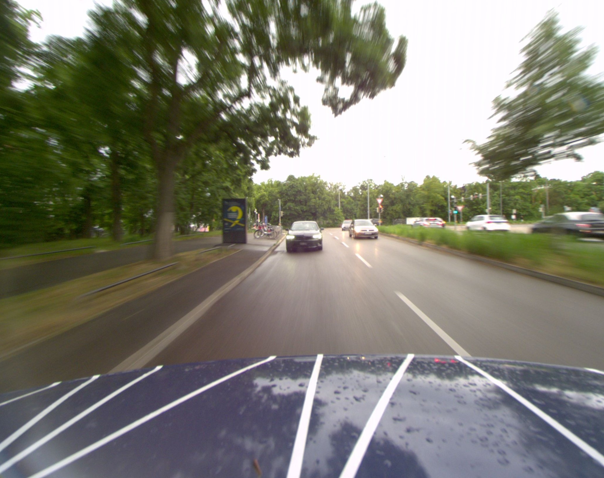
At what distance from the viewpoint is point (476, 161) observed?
308 inches

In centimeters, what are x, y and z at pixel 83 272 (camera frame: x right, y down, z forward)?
(-597, 90, 793)

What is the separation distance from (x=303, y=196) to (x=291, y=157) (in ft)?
177

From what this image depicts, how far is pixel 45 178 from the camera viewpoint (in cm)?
1498

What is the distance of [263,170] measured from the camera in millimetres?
15479

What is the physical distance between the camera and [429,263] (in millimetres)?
9122

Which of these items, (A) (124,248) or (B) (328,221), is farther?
(B) (328,221)

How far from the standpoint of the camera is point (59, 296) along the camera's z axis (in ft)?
18.4

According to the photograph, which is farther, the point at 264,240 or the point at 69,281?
the point at 264,240

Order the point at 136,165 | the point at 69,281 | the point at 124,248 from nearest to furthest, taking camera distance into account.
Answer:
the point at 69,281 → the point at 124,248 → the point at 136,165

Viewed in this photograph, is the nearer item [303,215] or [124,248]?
[124,248]

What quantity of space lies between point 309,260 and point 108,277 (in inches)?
249

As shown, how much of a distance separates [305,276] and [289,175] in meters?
63.3

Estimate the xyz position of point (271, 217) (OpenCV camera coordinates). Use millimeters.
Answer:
(-8060, -6189, 74710)

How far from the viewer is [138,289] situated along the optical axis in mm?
6001

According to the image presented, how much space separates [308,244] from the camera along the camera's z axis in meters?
12.5

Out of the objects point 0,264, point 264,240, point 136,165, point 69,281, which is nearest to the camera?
point 69,281

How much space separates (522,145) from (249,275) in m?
9.26

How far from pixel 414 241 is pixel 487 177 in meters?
8.09

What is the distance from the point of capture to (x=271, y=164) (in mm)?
16089

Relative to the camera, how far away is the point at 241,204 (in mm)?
15384

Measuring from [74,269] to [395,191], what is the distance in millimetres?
66249

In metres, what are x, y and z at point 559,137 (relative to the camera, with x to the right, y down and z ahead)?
(5.84, -2.27, 5.51)
